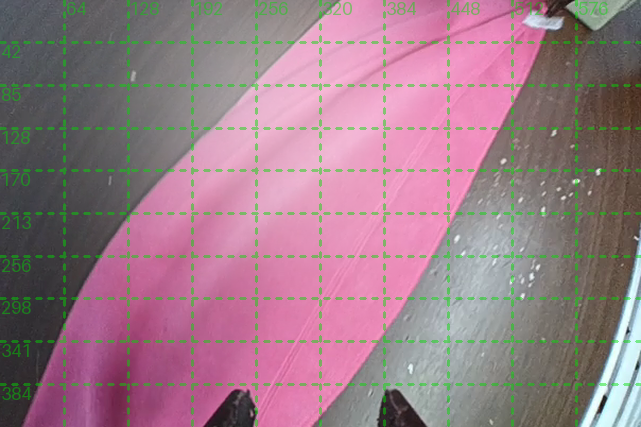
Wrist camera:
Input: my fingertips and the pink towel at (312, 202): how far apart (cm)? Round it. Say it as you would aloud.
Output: Thirteen centimetres.
